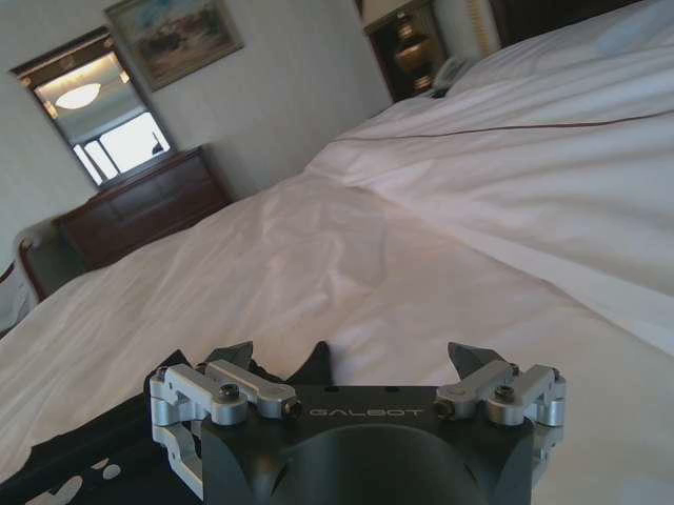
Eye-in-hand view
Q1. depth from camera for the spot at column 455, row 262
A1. 48.5 centimeters

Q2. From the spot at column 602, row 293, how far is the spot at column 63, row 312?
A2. 133.1 centimeters

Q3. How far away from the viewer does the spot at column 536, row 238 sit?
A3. 36.4 centimeters

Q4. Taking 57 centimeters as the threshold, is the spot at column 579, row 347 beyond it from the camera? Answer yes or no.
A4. no

